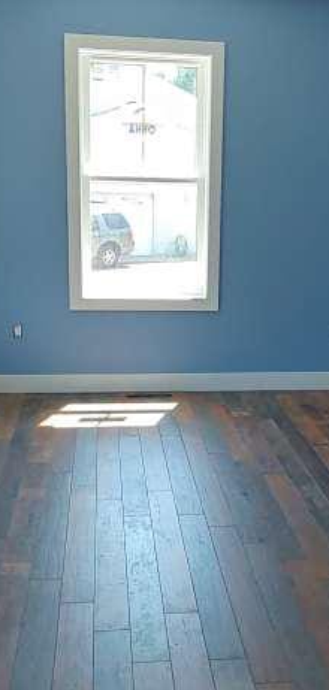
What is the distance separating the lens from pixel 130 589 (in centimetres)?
300

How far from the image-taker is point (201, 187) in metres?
5.51

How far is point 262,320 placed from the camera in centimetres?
565

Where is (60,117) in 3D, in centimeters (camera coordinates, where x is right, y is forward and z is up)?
(-63, 533, 138)

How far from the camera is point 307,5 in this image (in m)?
5.35

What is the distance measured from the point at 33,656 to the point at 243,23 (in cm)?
413

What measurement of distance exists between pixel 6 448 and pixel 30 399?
3.24 feet

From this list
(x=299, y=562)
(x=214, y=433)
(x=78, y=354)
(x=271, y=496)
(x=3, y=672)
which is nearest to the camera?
(x=3, y=672)

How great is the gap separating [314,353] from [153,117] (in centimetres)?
188

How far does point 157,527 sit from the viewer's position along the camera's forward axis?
138 inches

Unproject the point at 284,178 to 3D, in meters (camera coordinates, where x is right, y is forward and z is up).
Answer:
(0.79, 5.49, 1.07)

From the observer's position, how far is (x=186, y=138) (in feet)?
18.1

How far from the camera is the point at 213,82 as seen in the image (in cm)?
534

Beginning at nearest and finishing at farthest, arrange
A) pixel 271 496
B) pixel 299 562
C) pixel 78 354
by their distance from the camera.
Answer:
pixel 299 562 → pixel 271 496 → pixel 78 354

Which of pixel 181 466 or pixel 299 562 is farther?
pixel 181 466

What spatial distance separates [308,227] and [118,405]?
171cm

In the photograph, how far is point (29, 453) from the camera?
174 inches

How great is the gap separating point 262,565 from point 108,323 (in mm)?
2728

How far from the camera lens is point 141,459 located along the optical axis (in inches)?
171

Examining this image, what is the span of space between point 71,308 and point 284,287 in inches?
55.9

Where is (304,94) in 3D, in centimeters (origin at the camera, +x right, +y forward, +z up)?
(90, 542, 158)

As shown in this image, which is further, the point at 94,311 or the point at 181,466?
the point at 94,311

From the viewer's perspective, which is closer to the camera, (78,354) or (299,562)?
(299,562)
